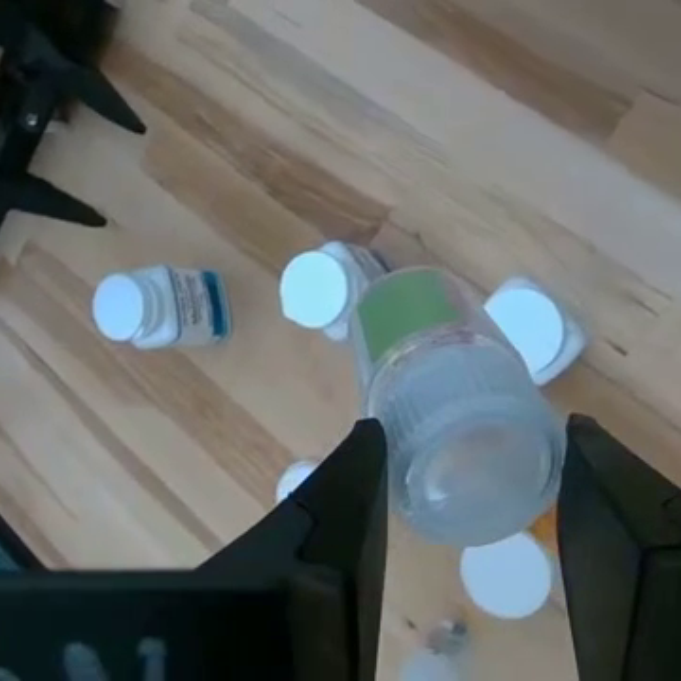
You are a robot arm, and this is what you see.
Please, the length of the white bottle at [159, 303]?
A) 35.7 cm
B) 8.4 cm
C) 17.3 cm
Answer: B
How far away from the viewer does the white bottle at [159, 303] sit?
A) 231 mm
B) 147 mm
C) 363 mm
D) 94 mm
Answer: C
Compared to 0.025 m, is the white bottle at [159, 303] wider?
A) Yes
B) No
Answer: A
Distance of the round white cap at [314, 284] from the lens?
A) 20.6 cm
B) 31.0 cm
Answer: B
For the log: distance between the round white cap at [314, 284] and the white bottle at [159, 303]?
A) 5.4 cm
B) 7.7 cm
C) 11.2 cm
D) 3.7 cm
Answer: C
